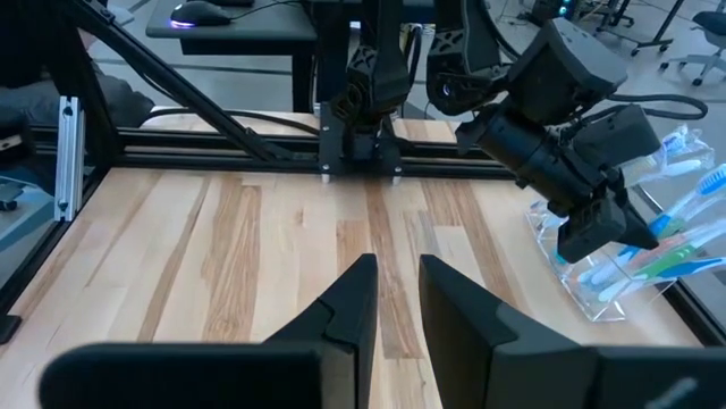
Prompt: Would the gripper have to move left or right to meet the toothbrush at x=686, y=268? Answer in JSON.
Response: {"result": "right"}

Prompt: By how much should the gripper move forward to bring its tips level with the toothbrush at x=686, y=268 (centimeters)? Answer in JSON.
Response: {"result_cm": 21.1}

